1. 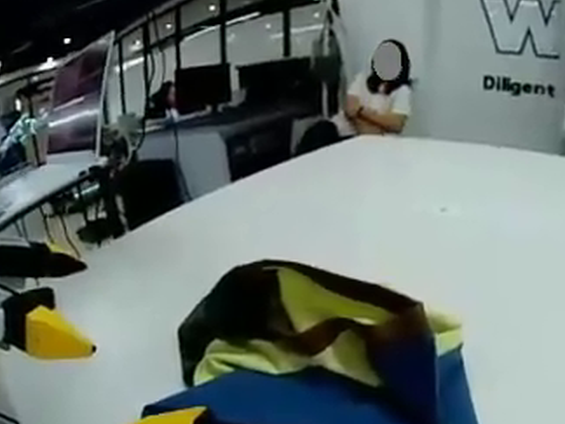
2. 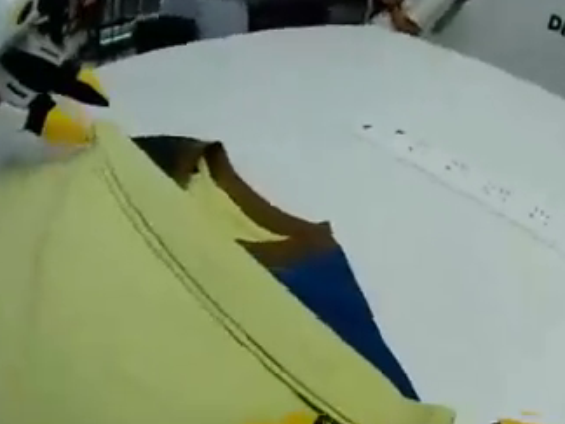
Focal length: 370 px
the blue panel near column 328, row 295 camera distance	0.2m
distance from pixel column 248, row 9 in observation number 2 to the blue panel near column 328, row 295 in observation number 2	2.1m
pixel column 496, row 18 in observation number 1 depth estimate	2.1m
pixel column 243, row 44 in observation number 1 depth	4.0m
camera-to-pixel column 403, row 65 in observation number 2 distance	0.6m
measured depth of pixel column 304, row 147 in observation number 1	2.1m
